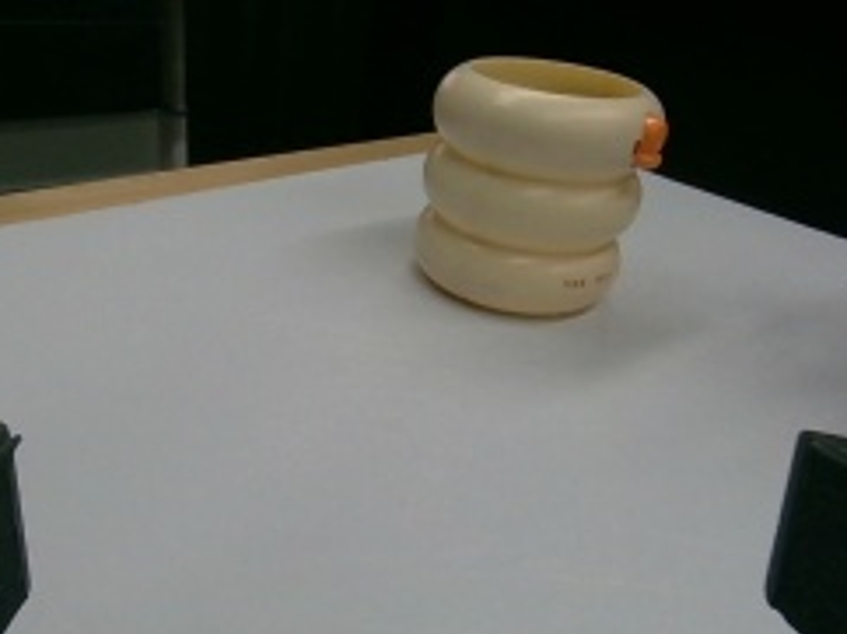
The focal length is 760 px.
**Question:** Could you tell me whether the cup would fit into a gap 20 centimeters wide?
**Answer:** yes

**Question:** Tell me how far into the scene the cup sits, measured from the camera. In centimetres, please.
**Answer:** 30.8 centimeters

